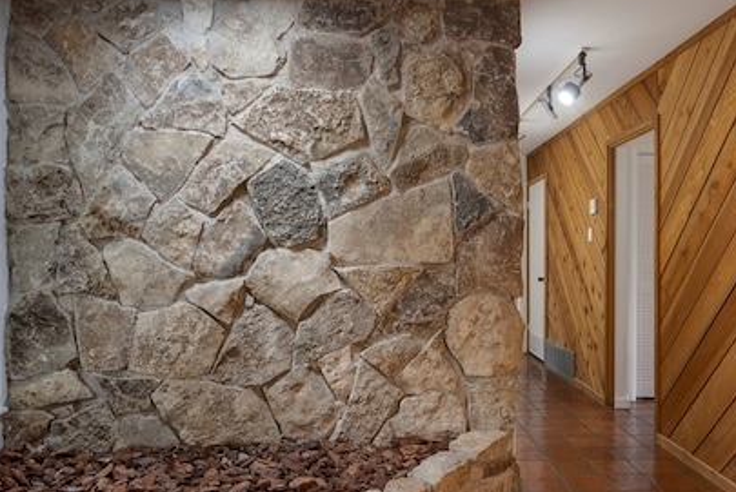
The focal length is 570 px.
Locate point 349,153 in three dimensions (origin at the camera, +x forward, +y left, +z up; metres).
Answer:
(2.55, 0.07, 0.40)

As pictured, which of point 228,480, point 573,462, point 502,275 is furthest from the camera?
point 573,462

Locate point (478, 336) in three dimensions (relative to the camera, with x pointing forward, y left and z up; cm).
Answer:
(253, -50, -41)

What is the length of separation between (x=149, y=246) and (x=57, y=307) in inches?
19.4

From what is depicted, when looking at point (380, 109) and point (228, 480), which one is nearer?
point (228, 480)

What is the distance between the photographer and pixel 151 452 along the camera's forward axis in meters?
2.47

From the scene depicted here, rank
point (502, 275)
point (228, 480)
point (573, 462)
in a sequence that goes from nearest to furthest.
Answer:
1. point (228, 480)
2. point (502, 275)
3. point (573, 462)

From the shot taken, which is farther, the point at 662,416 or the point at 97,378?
the point at 662,416

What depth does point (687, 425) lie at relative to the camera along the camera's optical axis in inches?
123

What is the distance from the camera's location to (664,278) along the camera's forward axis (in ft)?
11.2

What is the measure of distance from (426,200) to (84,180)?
1.50m

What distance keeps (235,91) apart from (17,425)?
1.75 m

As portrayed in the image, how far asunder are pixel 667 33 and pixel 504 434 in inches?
91.2

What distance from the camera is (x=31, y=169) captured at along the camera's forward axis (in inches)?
102

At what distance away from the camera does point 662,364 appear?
11.1 ft

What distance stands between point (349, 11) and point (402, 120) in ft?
1.75

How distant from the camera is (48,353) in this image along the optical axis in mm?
2541

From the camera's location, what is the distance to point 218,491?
6.77 feet

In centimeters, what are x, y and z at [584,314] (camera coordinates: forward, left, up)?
(480, -186, -59)

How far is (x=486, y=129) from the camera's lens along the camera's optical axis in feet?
8.47

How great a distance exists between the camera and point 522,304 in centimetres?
689

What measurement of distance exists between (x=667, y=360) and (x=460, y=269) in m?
1.69
